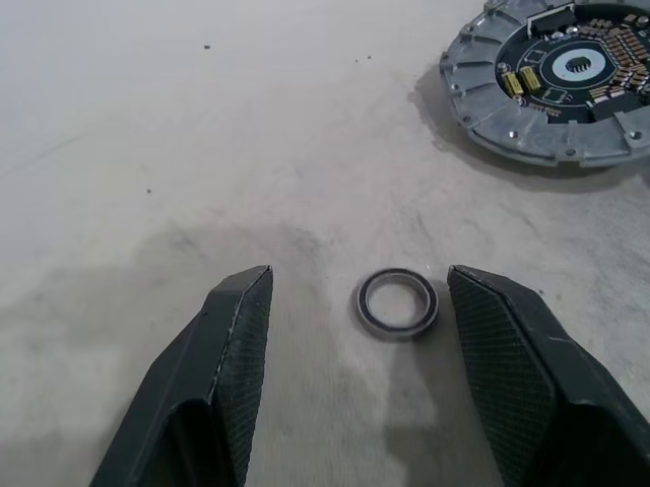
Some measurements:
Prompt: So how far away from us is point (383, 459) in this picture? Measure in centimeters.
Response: 8.2 centimeters

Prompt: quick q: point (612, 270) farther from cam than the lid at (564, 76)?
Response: No

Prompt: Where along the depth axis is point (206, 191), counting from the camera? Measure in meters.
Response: 0.136 meters

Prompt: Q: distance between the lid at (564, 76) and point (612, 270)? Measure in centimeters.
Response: 7.0 centimeters

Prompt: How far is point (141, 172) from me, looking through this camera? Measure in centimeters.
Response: 14.4 centimeters

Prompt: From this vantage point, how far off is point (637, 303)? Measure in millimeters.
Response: 95 millimeters

